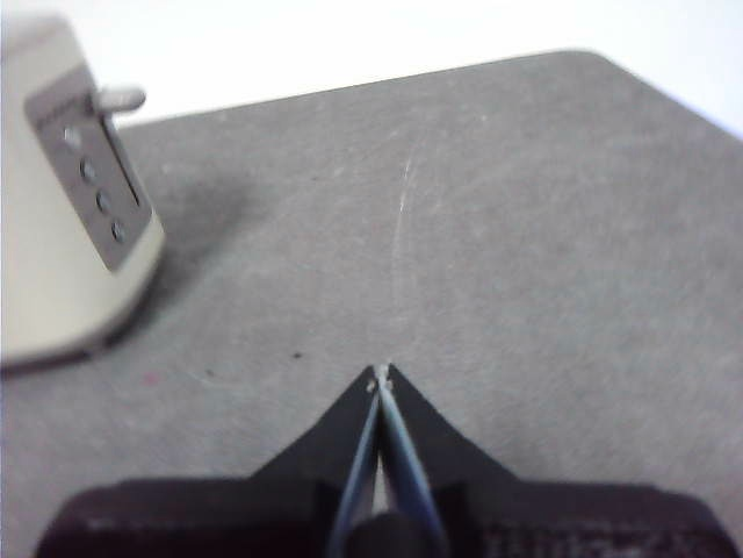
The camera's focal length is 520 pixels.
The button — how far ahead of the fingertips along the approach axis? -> 24.1 cm or so.
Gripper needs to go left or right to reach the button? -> Going by the photo, left.
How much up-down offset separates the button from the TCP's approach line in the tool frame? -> Nudge it 5.5 cm up.
